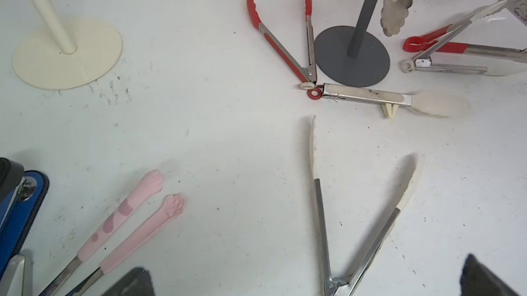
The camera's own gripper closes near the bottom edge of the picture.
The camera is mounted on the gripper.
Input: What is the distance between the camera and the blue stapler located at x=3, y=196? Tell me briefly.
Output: About 310 mm from the camera.
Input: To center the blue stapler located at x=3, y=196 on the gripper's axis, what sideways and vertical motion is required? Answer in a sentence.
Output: Go 300 mm to the left and 128 mm down.
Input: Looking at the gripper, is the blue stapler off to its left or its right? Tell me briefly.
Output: Going by the photo, left.
